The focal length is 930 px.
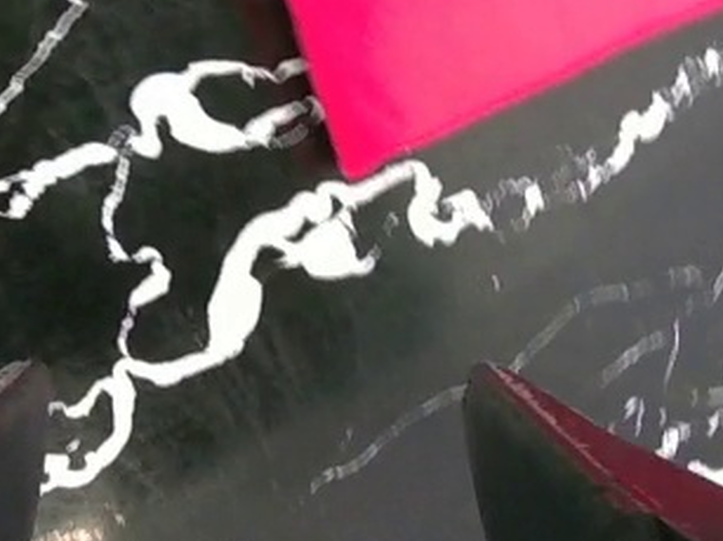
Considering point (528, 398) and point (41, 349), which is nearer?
point (528, 398)

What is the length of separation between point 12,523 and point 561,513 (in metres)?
0.074

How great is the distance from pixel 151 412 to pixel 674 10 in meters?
0.159

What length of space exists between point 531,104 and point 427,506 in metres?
0.108

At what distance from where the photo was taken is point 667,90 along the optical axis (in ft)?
0.870

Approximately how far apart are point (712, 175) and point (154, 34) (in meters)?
0.167

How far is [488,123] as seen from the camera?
0.786 feet

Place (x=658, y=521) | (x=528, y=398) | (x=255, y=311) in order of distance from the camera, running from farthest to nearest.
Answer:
(x=255, y=311)
(x=528, y=398)
(x=658, y=521)

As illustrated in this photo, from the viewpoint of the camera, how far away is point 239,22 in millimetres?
207

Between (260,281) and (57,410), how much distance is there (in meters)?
0.055

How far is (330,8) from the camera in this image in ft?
0.648

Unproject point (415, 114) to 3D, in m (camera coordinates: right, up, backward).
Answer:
(0.011, 0.034, -0.204)

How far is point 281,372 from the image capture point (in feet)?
0.723

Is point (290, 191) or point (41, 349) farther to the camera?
point (290, 191)

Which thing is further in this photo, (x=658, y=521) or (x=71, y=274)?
(x=71, y=274)

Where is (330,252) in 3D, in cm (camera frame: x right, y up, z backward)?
(-0.8, 0.4, -22.3)

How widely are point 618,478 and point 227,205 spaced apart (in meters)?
0.130

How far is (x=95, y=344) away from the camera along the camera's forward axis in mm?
199

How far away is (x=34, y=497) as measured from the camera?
0.454 feet

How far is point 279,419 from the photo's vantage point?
22.1 centimetres

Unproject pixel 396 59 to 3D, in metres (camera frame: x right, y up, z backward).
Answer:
(0.007, 0.046, -0.201)

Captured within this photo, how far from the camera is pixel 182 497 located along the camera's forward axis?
21.2 cm

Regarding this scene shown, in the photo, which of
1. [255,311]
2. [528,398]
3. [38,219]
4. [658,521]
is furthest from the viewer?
[255,311]
